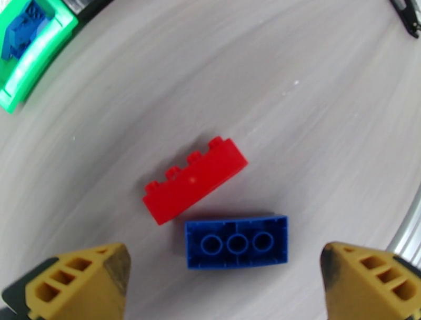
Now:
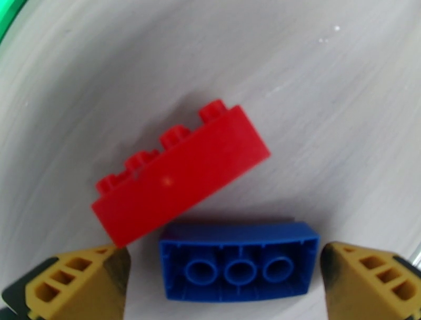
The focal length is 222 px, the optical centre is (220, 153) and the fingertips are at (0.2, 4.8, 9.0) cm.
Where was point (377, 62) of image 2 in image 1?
[328, 102]
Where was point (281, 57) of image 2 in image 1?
[257, 109]
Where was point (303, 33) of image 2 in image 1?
[271, 90]
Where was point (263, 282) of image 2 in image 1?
[254, 252]
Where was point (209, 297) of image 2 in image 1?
[217, 265]
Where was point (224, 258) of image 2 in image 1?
[226, 235]
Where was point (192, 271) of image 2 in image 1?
[206, 245]
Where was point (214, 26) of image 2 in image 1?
[214, 90]
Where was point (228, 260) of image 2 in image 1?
[229, 235]
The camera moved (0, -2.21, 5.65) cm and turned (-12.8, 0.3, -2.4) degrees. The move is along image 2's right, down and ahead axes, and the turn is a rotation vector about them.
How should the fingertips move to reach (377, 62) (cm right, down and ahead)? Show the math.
In image 1: (328, 102)
Lens distortion: too large to triangulate
Estimated depth ≈ 9.5 cm
Right of the camera ≈ 9.3 cm
Down from the camera ≈ -5.4 cm
From the fingertips = (right, down, depth) - fingertips = (9.3, -5.4, 9.5) - (0.2, 4.8, 9.0) = (9.1, -10.2, 0.5) cm
Would closing now pinch that exact spot? no
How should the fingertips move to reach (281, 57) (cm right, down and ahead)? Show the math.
In image 1: (257, 109)
Lens distortion: too large to triangulate
Estimated depth ≈ 9.5 cm
Right of the camera ≈ 2.9 cm
Down from the camera ≈ -4.6 cm
From the fingertips = (right, down, depth) - fingertips = (2.9, -4.6, 9.5) - (0.2, 4.8, 9.0) = (2.7, -9.4, 0.5) cm
Would closing now pinch that exact spot? no
